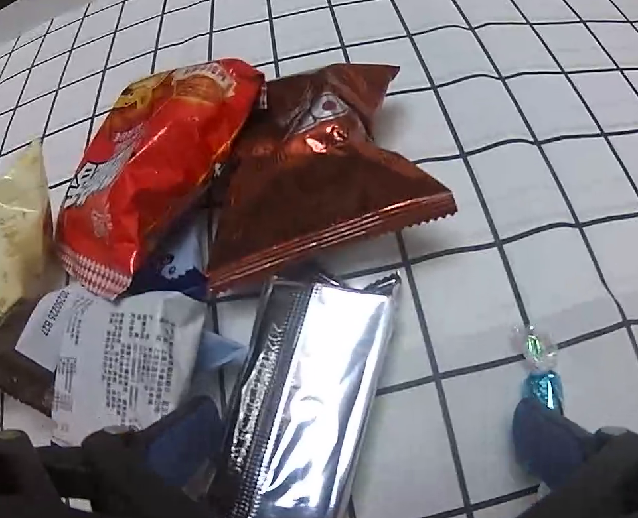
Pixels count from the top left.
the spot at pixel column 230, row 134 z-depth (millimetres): 180
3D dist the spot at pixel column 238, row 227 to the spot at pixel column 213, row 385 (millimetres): 56
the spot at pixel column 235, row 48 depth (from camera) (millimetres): 272
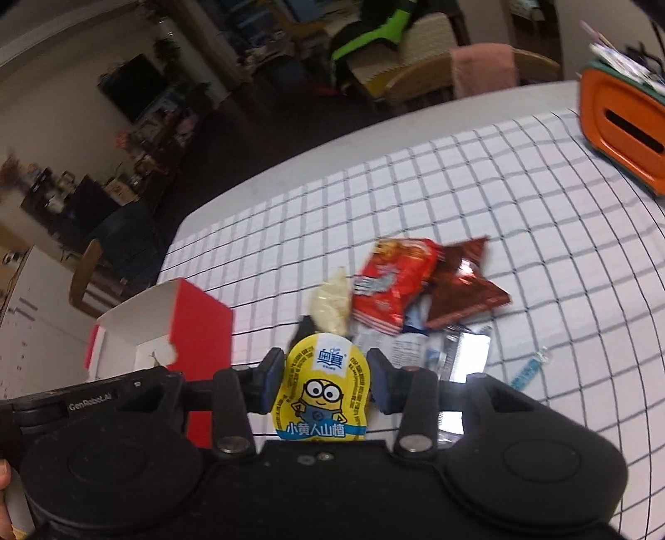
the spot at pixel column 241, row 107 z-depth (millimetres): 3136
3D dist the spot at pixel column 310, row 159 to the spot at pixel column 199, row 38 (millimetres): 4476
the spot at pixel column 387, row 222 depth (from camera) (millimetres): 403
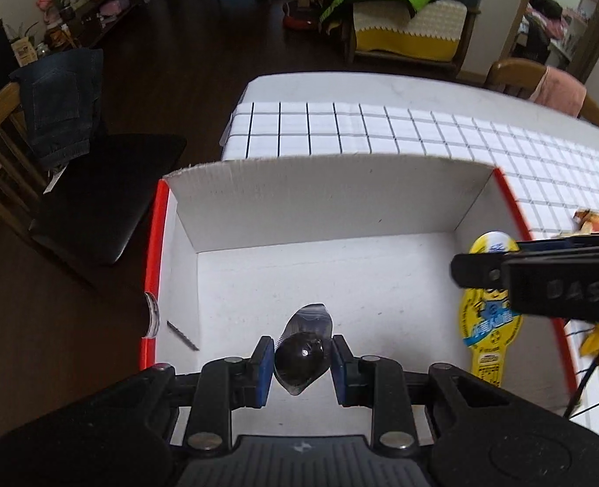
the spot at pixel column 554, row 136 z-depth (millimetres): 461
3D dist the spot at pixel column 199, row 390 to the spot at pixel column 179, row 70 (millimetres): 2206
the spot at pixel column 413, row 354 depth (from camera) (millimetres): 263
